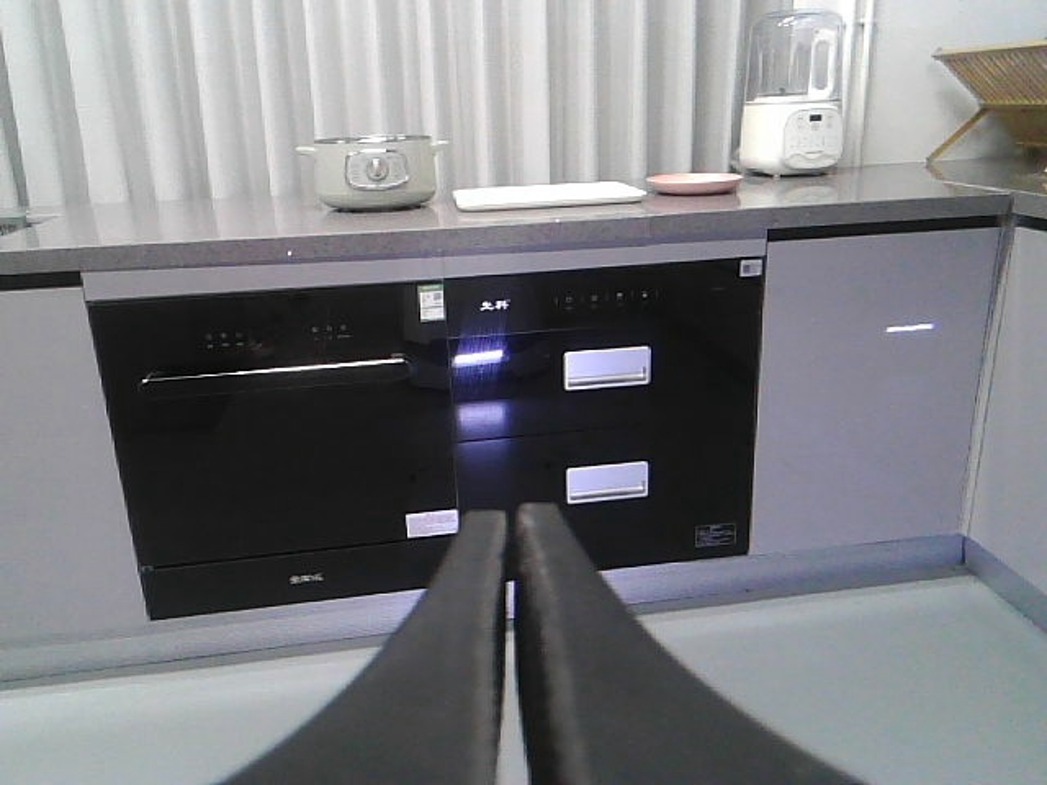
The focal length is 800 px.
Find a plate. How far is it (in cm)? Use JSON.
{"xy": [692, 183], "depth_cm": 159.7}
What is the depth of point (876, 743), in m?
1.308
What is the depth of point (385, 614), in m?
1.583
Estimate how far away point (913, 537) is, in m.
1.696
